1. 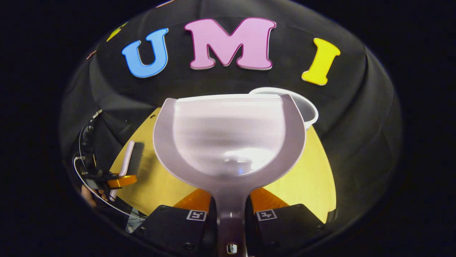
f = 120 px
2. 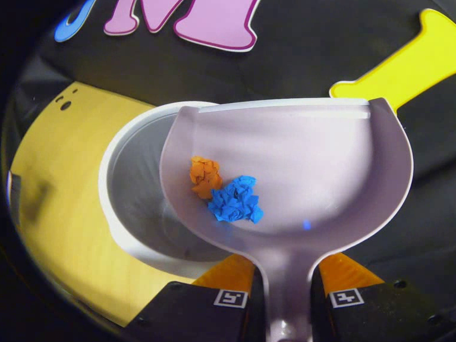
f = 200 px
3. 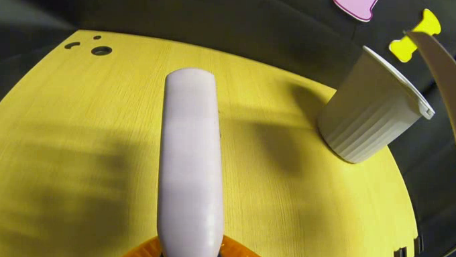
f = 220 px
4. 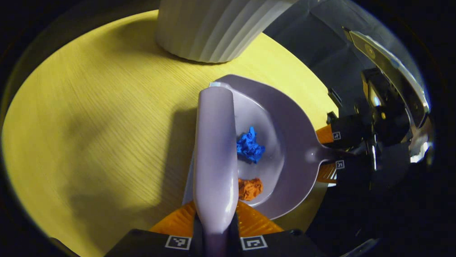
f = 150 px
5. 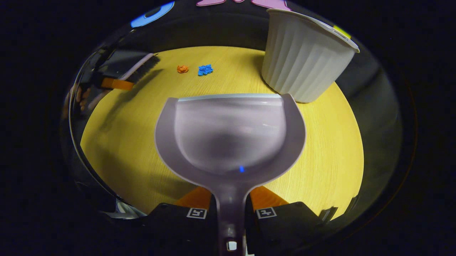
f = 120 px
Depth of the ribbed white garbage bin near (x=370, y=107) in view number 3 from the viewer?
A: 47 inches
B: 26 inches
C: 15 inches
C: 15 inches
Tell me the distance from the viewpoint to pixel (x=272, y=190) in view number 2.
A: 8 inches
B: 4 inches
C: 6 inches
C: 6 inches
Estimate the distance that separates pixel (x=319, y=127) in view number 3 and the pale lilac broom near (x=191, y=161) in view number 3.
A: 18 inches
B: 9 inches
A: 18 inches
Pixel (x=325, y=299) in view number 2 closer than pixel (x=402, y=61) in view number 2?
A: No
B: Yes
B: Yes
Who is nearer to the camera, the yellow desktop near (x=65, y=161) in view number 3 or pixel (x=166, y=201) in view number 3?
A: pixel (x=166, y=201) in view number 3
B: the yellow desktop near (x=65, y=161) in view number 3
A: pixel (x=166, y=201) in view number 3
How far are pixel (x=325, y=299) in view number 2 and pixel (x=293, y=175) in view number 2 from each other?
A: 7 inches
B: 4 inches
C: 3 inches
B: 4 inches
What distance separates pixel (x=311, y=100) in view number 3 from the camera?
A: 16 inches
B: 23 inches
B: 23 inches
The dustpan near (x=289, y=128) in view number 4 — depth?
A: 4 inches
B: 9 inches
B: 9 inches
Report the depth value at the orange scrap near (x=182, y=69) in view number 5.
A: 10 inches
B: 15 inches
A: 10 inches
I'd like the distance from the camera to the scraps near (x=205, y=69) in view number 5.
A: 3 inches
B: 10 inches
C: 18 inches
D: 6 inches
B: 10 inches
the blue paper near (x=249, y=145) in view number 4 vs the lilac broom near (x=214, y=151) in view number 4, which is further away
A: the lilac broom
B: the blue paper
B: the blue paper
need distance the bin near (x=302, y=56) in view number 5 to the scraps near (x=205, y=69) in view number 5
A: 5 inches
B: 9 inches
B: 9 inches
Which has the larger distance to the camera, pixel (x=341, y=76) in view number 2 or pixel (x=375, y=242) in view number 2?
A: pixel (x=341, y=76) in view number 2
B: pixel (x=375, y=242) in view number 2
B: pixel (x=375, y=242) in view number 2
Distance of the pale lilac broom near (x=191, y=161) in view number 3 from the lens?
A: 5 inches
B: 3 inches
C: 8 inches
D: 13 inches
A: 5 inches
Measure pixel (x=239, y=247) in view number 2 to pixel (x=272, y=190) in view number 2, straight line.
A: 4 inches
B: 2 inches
B: 2 inches
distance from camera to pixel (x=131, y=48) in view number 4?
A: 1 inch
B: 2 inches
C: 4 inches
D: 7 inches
D: 7 inches
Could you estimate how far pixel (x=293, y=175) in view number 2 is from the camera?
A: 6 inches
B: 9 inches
A: 6 inches
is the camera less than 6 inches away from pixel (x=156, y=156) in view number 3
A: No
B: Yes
A: No
